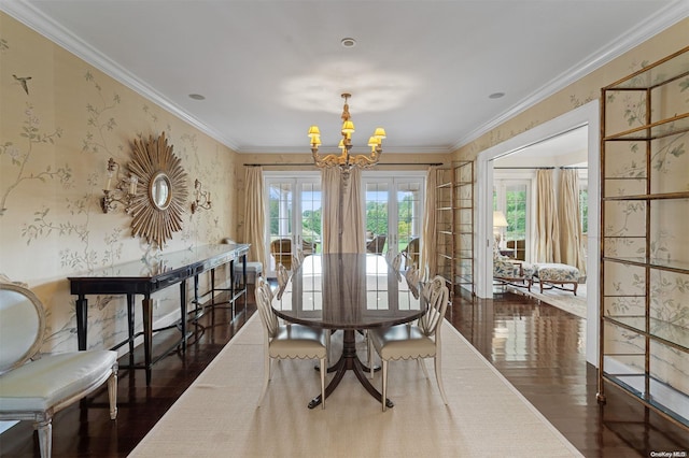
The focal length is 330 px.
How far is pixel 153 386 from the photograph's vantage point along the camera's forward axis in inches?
101

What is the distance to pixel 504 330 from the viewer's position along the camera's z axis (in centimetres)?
379

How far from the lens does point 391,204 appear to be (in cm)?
668

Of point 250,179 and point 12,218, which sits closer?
point 12,218

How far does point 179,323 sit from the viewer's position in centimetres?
380

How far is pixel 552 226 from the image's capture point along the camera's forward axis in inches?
270

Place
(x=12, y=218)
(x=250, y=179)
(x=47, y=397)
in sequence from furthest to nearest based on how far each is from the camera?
(x=250, y=179)
(x=12, y=218)
(x=47, y=397)

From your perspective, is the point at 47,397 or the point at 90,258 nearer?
the point at 47,397

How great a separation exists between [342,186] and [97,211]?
4205 millimetres

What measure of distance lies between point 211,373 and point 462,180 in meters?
4.99

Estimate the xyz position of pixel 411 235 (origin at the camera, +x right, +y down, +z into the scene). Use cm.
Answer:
(136, 14, 674)

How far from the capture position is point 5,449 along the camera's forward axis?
6.01ft

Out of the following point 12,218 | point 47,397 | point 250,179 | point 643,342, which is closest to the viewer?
point 47,397

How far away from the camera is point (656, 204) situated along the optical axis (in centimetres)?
234

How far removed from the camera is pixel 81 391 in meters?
1.77

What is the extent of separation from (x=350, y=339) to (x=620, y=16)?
115 inches

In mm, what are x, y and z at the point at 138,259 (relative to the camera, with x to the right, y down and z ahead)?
(-2076, 309, 3354)

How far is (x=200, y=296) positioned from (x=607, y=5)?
16.8 ft

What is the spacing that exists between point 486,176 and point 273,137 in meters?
3.48

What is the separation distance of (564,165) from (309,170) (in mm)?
5300

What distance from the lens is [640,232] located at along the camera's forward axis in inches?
97.9

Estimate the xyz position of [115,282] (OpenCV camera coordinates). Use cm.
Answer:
(-170, 40, 248)

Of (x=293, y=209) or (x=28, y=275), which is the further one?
(x=293, y=209)
